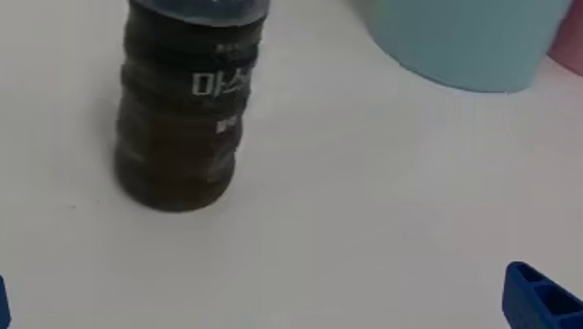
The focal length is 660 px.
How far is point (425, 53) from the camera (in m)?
0.53
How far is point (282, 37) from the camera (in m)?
0.56
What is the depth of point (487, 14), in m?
0.50
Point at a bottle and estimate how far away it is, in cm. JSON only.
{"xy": [191, 66], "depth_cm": 30.5}
